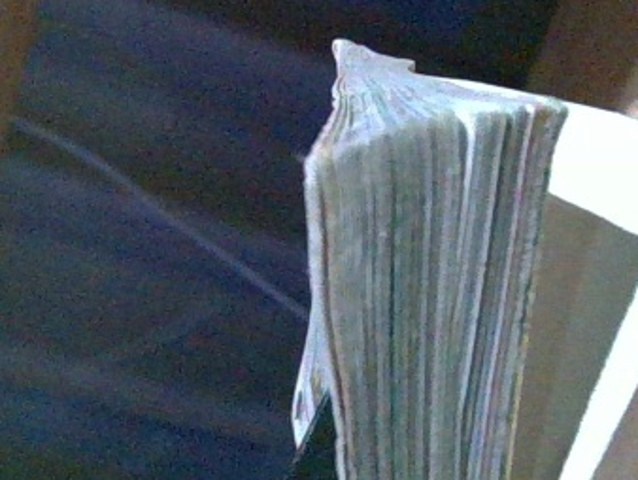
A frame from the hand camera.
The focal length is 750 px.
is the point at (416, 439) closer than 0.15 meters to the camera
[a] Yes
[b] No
a
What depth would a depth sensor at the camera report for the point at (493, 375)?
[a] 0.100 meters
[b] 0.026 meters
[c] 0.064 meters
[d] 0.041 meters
c
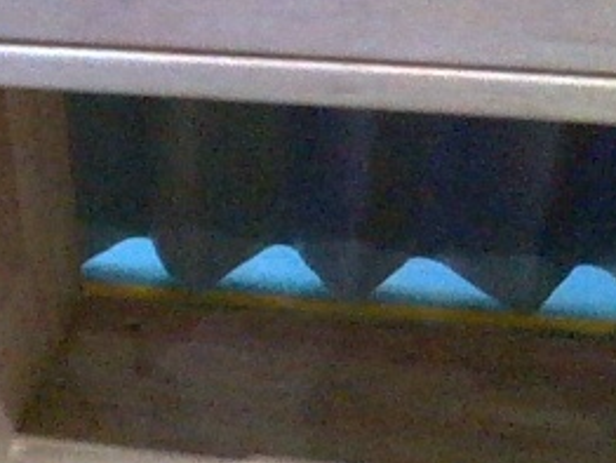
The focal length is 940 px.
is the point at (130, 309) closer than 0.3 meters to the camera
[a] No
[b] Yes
a
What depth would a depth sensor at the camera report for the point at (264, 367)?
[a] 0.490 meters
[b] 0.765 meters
b
